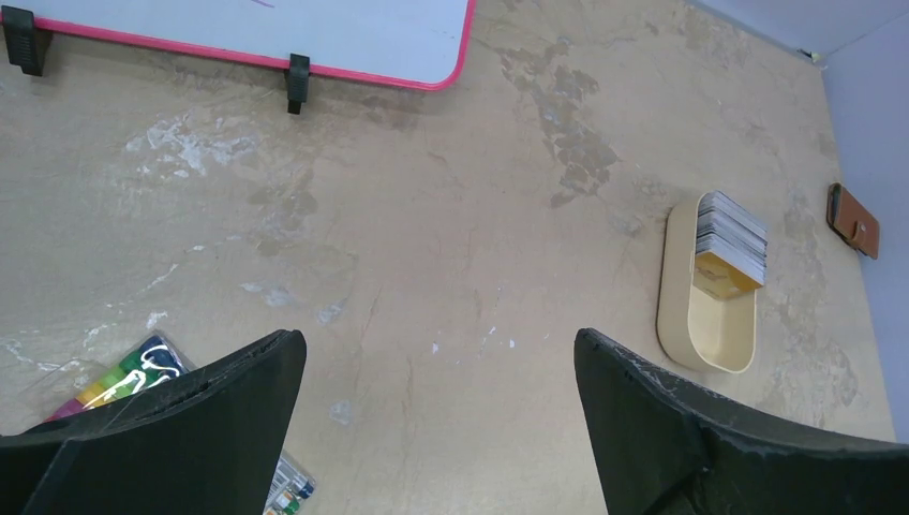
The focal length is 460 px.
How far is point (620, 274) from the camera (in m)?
0.466
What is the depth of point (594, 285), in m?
0.448
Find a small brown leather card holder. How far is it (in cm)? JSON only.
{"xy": [853, 219], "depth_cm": 67.3}
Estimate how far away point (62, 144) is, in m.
0.283
